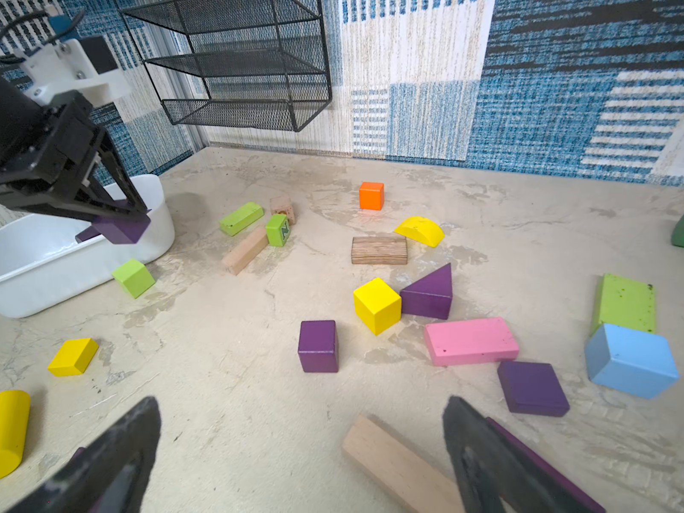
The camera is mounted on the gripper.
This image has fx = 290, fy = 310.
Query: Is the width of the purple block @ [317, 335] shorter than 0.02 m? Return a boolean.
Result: False
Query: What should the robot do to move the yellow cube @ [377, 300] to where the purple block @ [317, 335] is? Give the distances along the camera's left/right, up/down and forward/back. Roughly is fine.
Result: Left by 0.05 m, down by 0.02 m and back by 0.02 m
